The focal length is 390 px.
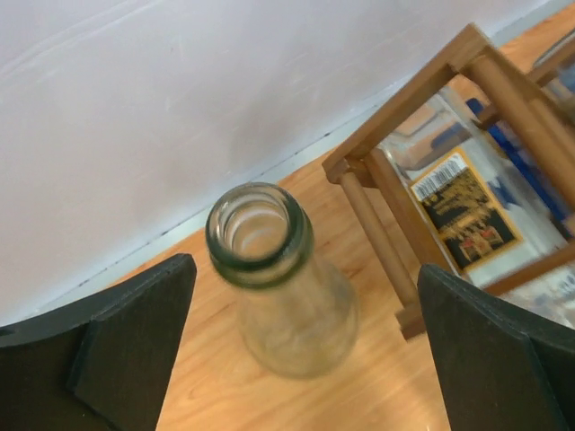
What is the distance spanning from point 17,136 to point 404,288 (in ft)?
0.892

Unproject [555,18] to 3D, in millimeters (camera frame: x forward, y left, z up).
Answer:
(508, -366, 270)

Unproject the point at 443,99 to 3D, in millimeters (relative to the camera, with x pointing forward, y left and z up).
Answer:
(268, -110, 82)

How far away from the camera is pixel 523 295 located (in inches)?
8.53

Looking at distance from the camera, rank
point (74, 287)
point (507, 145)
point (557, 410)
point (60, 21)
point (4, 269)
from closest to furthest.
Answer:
point (557, 410), point (60, 21), point (507, 145), point (4, 269), point (74, 287)

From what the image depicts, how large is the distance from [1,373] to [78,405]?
0.024 m

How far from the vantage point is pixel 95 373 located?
8.5cm

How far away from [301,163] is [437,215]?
9.34 inches

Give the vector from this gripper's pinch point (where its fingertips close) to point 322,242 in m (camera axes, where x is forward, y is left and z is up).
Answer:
(0.271, -0.031, -0.010)

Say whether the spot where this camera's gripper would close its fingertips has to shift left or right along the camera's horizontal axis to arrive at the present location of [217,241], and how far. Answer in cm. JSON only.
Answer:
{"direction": "left", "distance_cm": 2.6}

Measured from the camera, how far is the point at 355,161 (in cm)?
26.7

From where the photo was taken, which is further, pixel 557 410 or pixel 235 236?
pixel 235 236

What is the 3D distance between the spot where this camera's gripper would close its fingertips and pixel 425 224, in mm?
137

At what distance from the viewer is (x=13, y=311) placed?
416mm

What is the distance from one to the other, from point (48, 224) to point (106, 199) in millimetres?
51

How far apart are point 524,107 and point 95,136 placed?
0.289 metres

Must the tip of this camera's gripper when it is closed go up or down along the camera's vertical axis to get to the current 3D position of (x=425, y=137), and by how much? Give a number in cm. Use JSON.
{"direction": "up", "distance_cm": 7.5}

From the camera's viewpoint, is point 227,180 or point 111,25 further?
point 227,180

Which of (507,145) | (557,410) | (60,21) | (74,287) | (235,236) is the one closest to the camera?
(557,410)

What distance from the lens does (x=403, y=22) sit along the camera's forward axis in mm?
402

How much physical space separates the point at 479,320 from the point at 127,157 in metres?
0.314

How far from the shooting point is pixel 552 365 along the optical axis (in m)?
0.065

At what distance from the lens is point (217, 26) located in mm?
286

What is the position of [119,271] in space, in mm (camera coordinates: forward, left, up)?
(435, 184, -62)

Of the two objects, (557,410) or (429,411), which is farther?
(429,411)

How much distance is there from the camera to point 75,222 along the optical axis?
363mm

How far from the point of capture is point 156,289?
117mm
